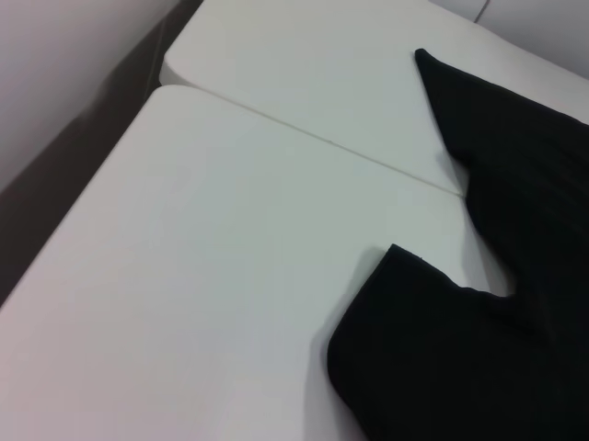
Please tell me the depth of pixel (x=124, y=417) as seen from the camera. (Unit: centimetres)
19.6 cm
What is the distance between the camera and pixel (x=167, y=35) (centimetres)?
54.2 cm
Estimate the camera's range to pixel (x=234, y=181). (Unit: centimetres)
32.6 cm
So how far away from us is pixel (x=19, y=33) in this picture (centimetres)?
30.3 cm
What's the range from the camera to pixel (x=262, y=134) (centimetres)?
37.8 cm
